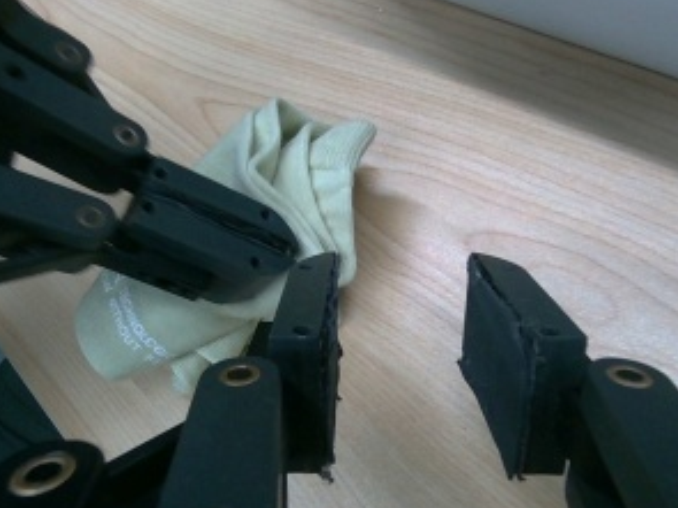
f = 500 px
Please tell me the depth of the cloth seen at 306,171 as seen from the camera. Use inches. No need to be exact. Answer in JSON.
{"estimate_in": 5}
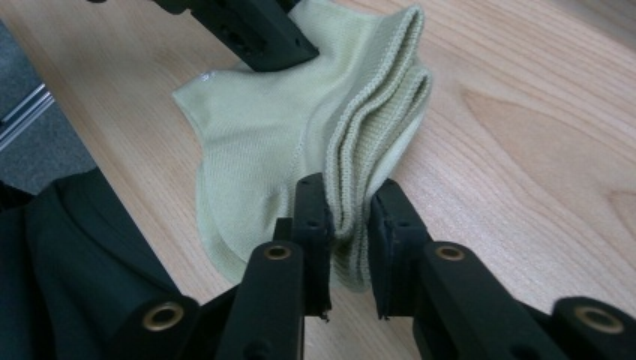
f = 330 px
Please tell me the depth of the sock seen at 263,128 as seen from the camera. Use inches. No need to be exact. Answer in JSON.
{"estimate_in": 4}
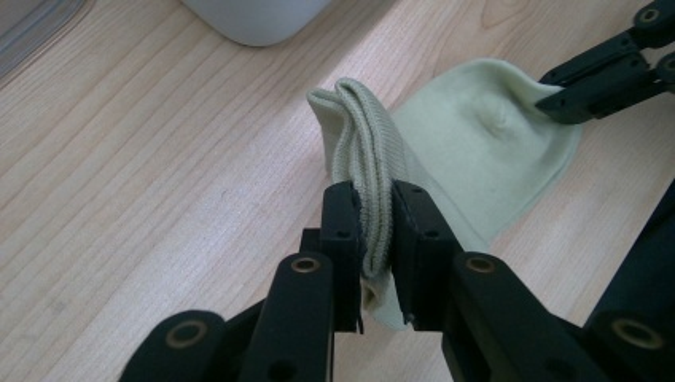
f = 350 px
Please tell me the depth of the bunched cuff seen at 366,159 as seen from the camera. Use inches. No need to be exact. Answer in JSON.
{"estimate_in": 4}
